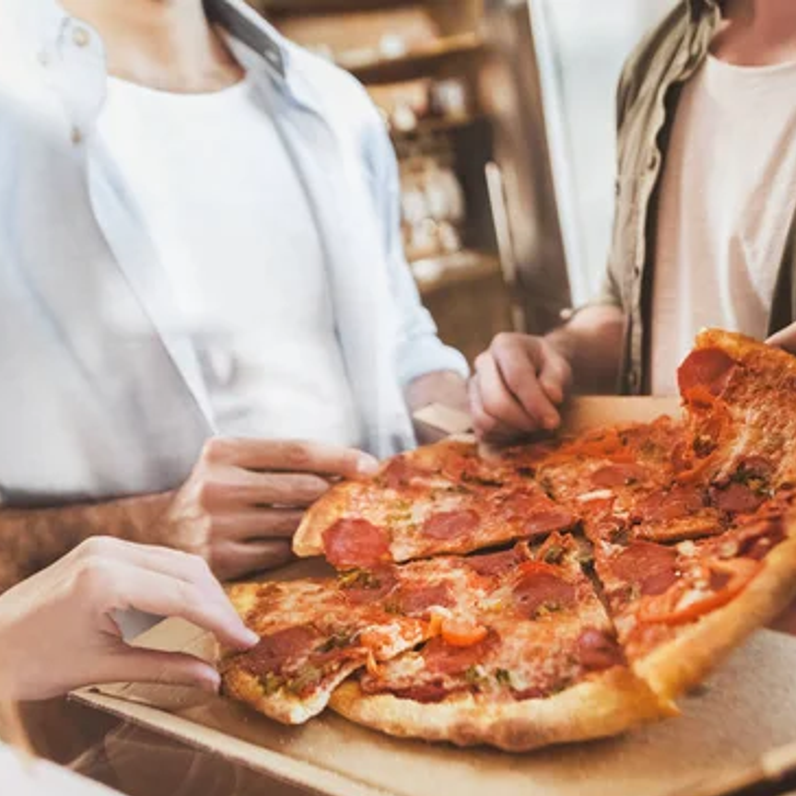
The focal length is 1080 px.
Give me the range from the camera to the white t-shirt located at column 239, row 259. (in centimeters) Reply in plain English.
The estimated depth of the white t-shirt located at column 239, row 259 from the camera is 94.2 centimeters.

